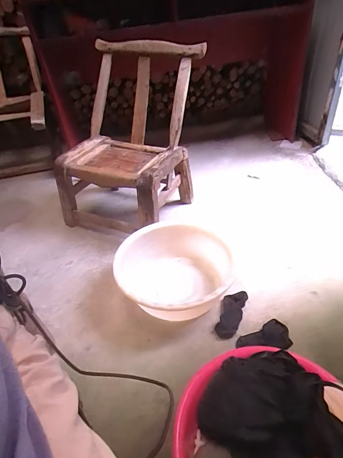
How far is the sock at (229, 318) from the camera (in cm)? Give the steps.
Edge pixels: (238, 292), (224, 340)
True size ~ 14.2 cm
Apparent size = sqrt((238 - 224)**2 + (340 - 292)**2) = 50 px
Focal length ~ 300 px
Depth = focal length * true size / apparent size = 300 * 14.2 / 50 = 85.2 cm
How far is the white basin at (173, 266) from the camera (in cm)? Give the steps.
Edge pixels: (112, 272), (233, 272)
True size ~ 36.6 cm
Apparent size = 233 - 112 = 121 px
Depth = focal length * true size / apparent size = 300 * 36.6 / 121 = 90.7 cm
